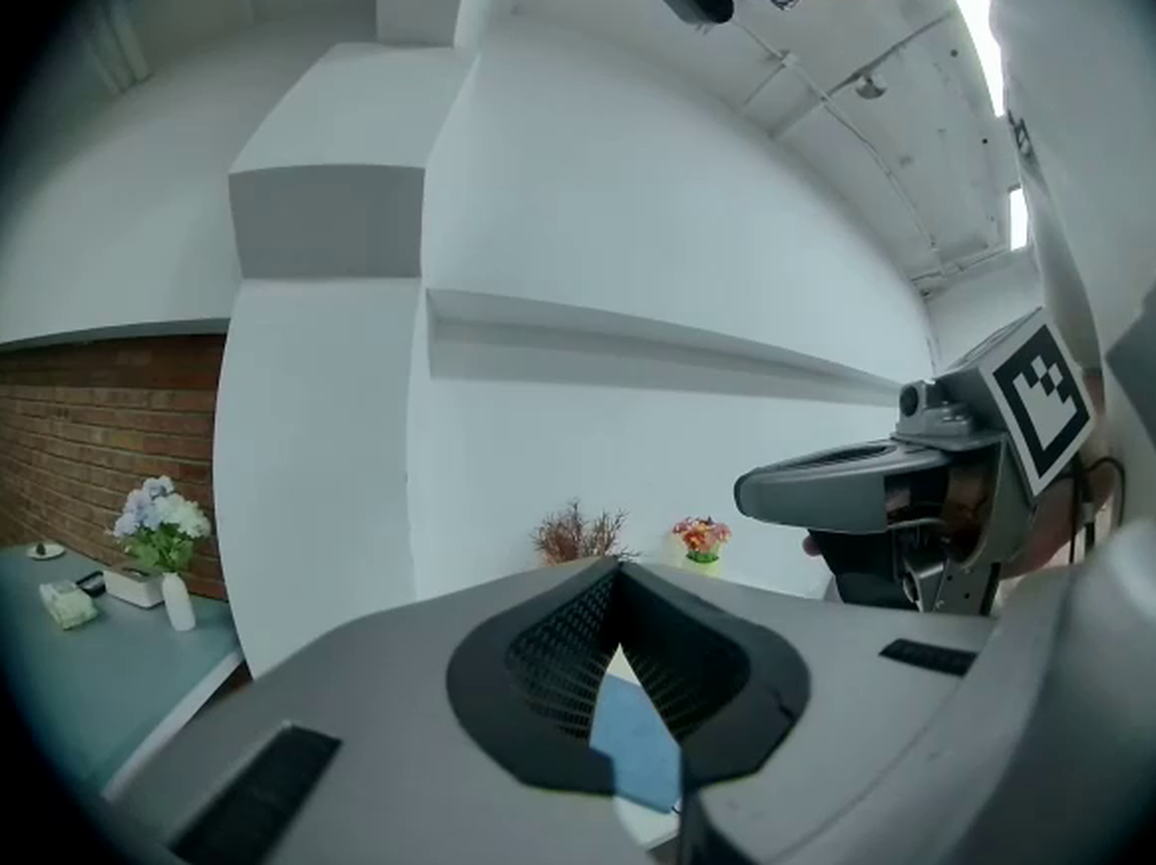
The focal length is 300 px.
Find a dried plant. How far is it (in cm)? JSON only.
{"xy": [566, 535], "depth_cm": 64.0}
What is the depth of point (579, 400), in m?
0.783
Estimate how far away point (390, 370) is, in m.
0.440
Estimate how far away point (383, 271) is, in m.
0.436
